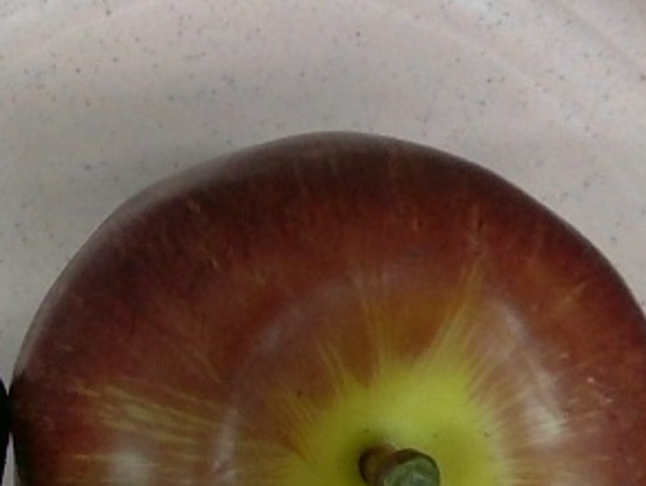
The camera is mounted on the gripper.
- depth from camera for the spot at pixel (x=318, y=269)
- ~86 mm
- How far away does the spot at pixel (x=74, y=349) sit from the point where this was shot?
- ~88 mm
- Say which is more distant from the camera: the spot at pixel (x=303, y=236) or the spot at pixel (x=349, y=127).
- The spot at pixel (x=349, y=127)
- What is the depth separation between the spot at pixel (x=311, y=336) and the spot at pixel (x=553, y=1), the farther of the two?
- ~86 mm
